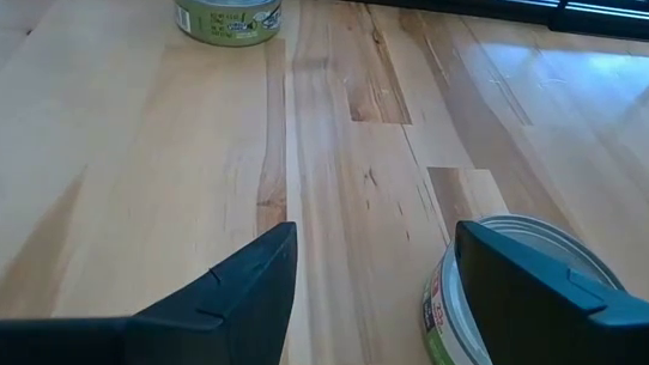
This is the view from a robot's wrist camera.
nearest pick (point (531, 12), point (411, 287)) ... point (411, 287)
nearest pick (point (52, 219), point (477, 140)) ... point (52, 219)
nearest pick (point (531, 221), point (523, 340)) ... point (523, 340)
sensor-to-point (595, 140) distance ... 0.287 m
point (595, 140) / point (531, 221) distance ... 0.162 m
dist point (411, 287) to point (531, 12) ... 0.367 m
